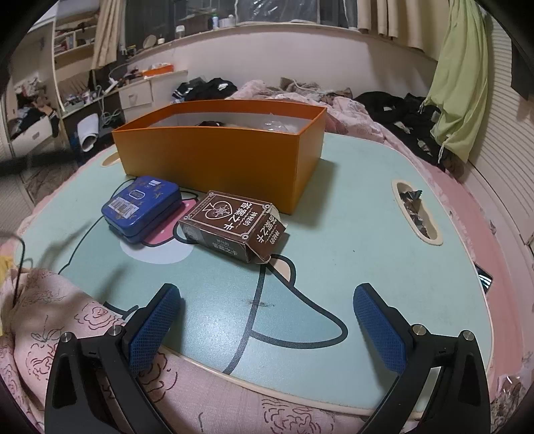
[request] how big is the brown card box at (238, 226) lengthwise
(in centimeters) Return JSON.
[reply] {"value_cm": 6.7}
[request] Which is nearer to us in this shot, the black cloth at (216, 89) or the blue case at (134, 211)? Return JSON.
[reply] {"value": "blue case"}
[request] i need the depth for the brown card box at (238, 226)
(in centimeters) Return JSON.
[reply] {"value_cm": 12.8}
